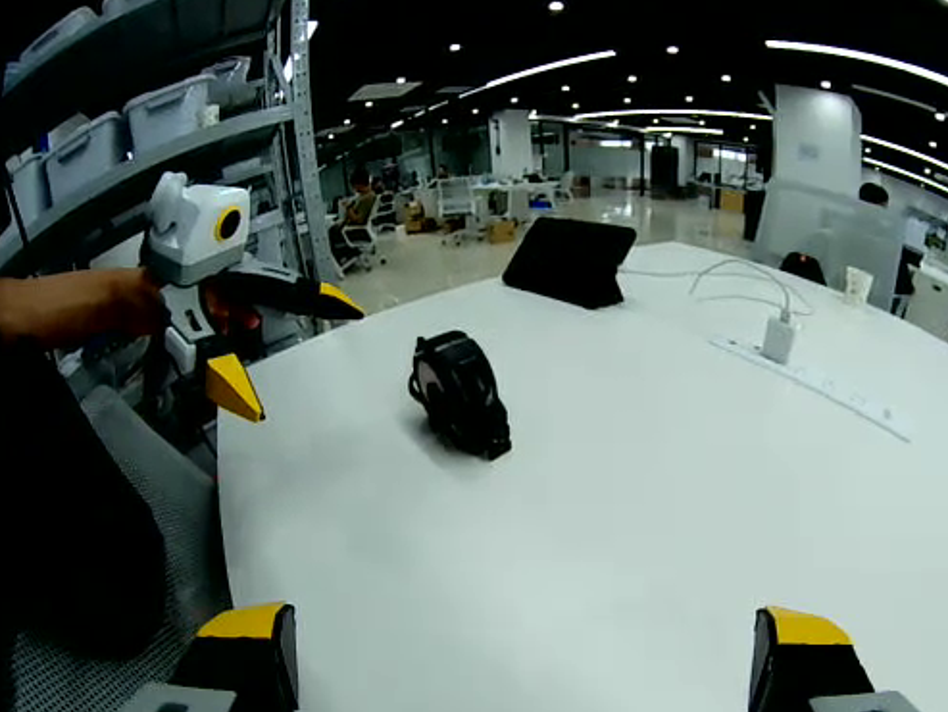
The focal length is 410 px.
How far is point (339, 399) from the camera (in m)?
0.427
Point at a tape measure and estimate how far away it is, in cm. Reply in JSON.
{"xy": [462, 395], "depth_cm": 31.3}
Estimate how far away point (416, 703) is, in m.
0.166
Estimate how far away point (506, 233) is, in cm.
412.6
